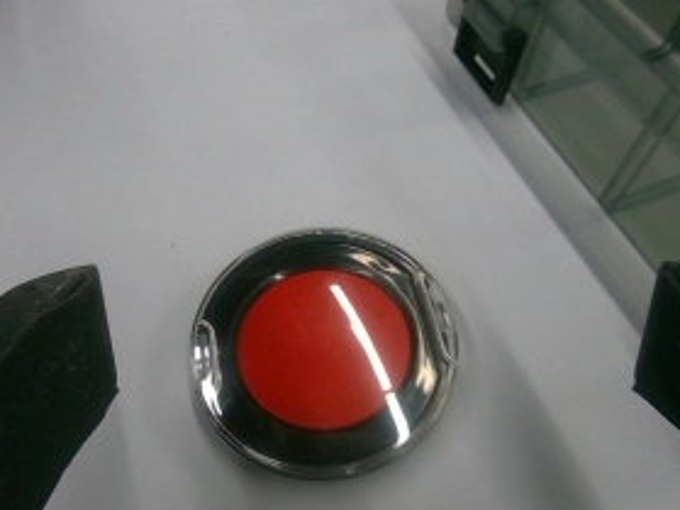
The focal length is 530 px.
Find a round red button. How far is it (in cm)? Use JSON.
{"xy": [325, 350], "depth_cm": 12.3}
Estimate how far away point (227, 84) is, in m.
0.178
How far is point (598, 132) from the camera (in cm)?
13.7
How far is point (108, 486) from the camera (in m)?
0.116
